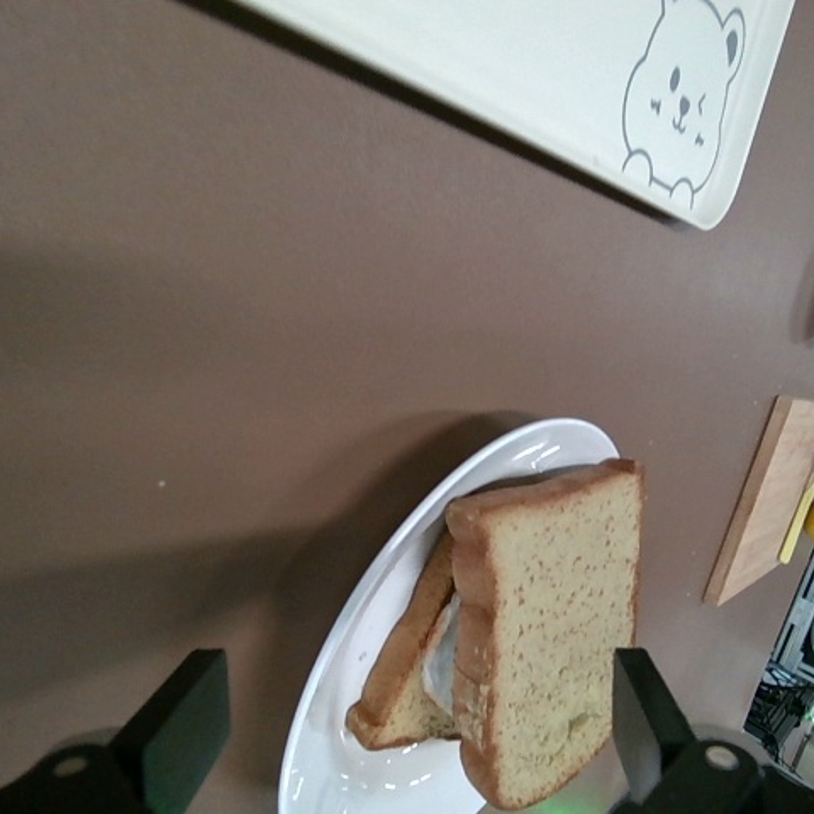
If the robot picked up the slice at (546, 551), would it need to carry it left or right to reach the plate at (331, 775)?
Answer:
left
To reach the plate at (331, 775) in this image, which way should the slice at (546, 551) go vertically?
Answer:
down
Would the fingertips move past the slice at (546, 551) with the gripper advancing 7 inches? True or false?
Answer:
True
